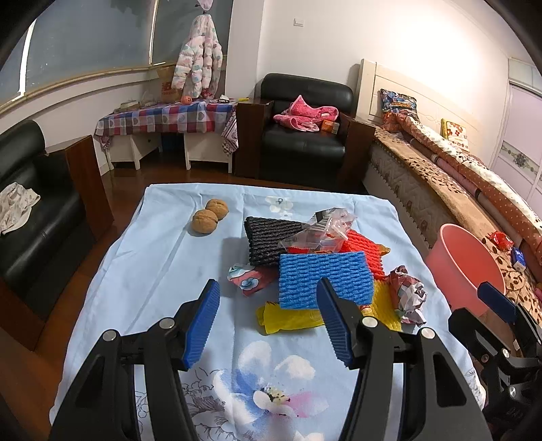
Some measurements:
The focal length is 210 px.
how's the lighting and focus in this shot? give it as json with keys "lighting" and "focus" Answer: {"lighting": "bright and even", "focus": "mostly sharp"}
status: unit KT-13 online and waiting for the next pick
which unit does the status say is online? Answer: the unit that's online is KT-13.
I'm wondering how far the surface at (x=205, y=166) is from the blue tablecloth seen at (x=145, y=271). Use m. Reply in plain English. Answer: Roughly 1.53 m.
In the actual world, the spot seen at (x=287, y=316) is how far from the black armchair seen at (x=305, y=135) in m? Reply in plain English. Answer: 1.33 m
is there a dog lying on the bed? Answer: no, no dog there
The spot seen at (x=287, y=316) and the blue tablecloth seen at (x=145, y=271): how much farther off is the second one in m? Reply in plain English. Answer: The blue tablecloth seen at (x=145, y=271) is farther by 0.04 m.
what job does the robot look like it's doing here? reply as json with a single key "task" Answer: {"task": "handling or sorting items piled on a table"}
